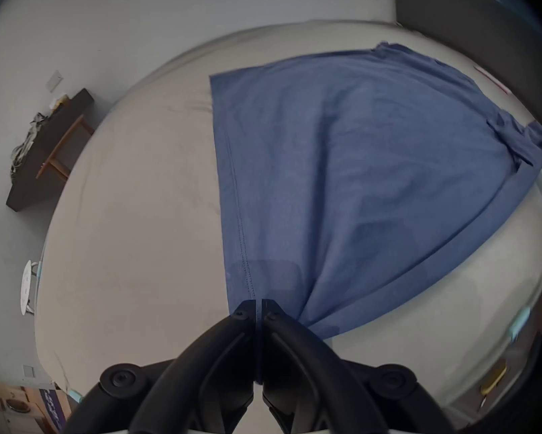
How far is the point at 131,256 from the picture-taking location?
191 millimetres

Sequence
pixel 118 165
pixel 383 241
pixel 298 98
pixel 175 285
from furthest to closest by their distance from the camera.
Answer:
pixel 118 165
pixel 298 98
pixel 175 285
pixel 383 241

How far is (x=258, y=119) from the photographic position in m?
0.247

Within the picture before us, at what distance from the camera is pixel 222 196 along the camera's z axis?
0.648ft

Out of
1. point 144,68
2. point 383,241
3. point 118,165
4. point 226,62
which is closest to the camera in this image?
point 383,241

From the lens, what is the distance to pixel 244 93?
300 mm

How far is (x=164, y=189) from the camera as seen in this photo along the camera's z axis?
0.755 ft

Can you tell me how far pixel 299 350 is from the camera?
63 mm

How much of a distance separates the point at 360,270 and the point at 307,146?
5.49 inches

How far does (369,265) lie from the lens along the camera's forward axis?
13.5cm

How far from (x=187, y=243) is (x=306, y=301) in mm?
129

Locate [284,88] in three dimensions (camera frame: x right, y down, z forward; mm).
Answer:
(26, -217, 277)

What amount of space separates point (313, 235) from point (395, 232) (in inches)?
2.88

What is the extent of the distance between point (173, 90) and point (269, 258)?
1.951 ft

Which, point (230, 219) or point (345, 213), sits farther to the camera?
point (230, 219)

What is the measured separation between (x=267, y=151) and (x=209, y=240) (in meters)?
0.119

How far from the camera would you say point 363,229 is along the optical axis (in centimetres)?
14.5

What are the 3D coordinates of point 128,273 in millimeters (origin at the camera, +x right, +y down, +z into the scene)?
(-170, 69, 180)

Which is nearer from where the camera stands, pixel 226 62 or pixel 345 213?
pixel 345 213

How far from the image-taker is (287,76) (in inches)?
11.88

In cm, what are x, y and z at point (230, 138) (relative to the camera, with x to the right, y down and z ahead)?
(-5.3, -10.7, 24.1)

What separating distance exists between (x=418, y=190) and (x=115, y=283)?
361 millimetres
